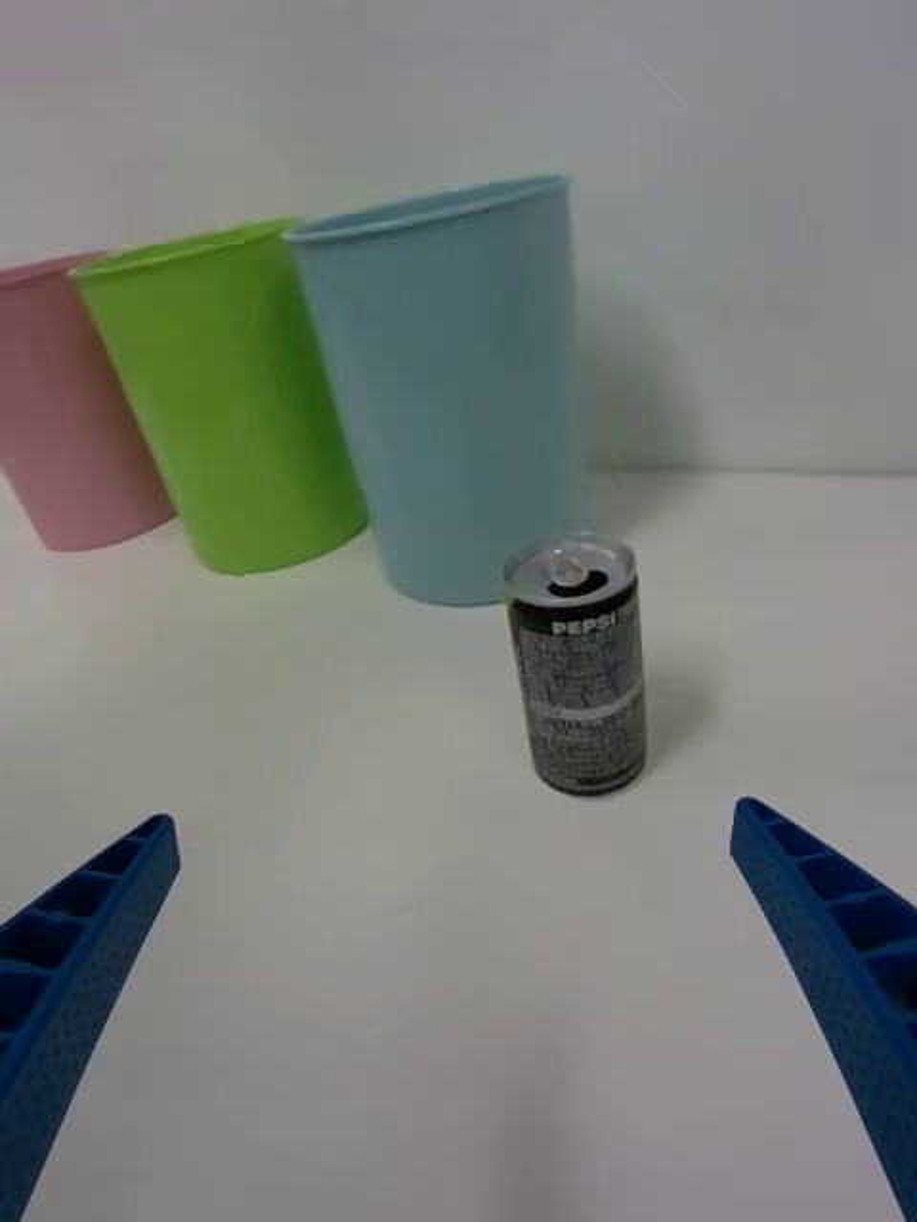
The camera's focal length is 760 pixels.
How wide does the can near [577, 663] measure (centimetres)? 4.9 centimetres.
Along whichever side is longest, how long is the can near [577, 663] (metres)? 0.110 metres.
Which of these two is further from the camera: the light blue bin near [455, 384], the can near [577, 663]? The light blue bin.
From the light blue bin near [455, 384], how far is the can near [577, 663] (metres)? 0.185 metres.
